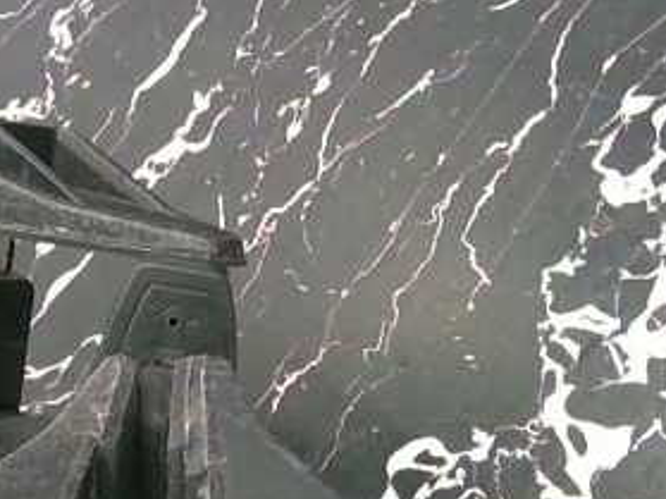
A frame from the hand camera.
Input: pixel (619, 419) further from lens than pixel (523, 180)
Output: no
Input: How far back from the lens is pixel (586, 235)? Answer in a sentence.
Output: That's 12.1 in.
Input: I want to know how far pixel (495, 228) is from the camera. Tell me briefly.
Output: Close to 12.7 in.
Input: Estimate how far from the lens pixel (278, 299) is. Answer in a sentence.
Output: It's 13.9 in away.
